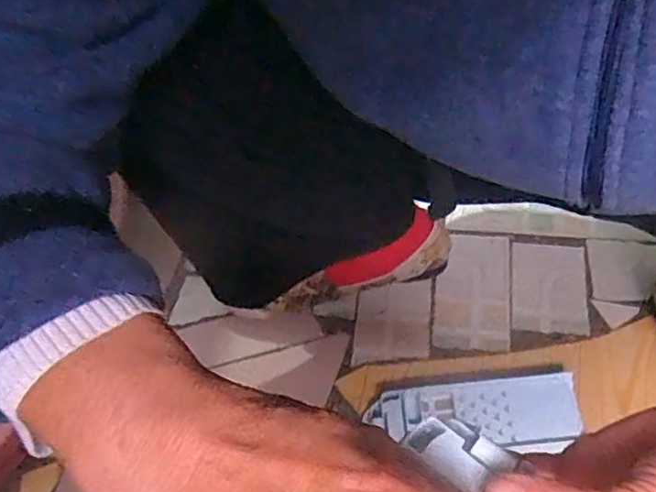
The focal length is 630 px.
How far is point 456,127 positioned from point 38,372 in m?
0.175

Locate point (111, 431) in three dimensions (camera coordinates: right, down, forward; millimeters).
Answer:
(-70, 60, 210)

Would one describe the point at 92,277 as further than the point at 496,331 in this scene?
No

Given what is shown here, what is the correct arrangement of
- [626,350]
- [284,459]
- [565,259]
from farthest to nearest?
[565,259] → [626,350] → [284,459]

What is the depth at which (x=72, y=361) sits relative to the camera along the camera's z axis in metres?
0.218

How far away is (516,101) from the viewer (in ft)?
0.733

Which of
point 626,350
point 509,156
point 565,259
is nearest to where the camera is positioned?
point 509,156

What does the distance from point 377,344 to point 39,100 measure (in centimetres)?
42.7

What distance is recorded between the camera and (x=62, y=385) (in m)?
0.216

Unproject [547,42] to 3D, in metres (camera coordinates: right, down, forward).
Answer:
(0.076, -0.071, 0.212)

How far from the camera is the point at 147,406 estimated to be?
0.214m

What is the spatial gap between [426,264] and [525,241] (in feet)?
0.419

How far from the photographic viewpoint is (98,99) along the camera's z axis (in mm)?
273

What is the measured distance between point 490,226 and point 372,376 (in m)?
0.220

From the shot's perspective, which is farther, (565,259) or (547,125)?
(565,259)

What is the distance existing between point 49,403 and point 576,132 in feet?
0.671

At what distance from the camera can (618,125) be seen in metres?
0.211

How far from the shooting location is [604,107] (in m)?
0.211

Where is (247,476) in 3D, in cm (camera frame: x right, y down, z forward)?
(-2.5, 7.2, 19.9)

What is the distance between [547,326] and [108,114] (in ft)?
1.583

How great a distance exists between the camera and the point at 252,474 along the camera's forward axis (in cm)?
19.9

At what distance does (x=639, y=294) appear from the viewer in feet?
2.032

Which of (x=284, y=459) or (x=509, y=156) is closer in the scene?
(x=284, y=459)
